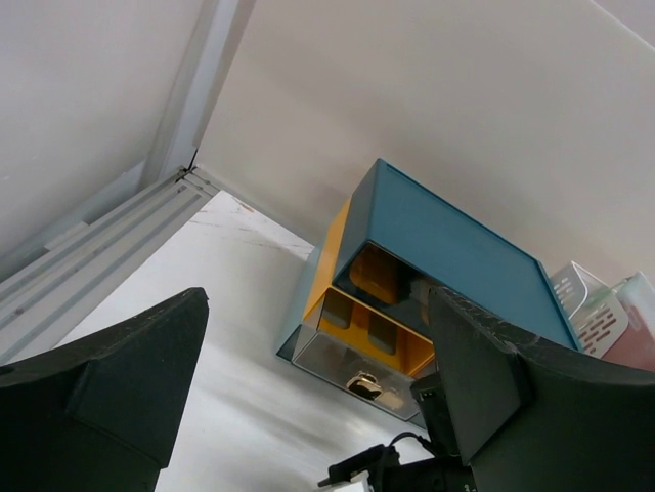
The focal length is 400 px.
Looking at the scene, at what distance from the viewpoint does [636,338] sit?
53.5cm

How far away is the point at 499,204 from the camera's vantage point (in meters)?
0.696

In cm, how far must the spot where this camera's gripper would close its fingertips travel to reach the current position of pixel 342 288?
30.5

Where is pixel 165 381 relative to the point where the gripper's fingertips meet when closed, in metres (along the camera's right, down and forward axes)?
(-0.040, 0.020, -0.038)

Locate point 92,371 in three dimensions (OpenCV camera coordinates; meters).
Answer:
(-0.047, 0.024, 0.078)

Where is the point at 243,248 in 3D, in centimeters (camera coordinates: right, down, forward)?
(-14.5, -0.5, 66.4)

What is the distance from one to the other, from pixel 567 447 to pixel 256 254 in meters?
0.629

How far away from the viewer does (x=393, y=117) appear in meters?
0.656

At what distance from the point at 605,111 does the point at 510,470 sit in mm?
677

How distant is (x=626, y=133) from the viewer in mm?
597

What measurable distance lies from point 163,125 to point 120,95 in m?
0.207

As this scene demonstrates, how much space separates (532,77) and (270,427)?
0.603 metres

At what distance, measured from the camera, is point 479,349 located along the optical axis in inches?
3.83

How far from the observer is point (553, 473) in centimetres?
7.0

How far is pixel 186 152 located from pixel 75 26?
0.394m

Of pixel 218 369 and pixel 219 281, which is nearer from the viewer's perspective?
pixel 218 369

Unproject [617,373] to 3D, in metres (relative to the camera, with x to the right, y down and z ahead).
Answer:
(0.048, 0.020, 0.066)

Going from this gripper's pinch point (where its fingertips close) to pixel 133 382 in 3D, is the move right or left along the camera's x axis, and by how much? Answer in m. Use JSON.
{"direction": "left", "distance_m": 0.041}

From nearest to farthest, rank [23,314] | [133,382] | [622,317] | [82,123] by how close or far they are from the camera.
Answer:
[133,382] → [23,314] → [82,123] → [622,317]

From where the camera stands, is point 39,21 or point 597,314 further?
point 597,314

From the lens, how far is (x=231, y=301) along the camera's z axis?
1.882ft

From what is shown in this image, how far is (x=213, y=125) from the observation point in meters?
0.730

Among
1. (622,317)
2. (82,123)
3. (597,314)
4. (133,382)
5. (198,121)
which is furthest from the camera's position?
(198,121)

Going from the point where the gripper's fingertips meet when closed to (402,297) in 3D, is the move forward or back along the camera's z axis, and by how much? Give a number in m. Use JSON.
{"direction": "forward", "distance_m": 0.305}

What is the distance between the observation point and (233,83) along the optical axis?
0.682 meters

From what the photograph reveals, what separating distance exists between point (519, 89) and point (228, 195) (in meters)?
0.517

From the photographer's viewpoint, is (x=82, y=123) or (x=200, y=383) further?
(x=82, y=123)
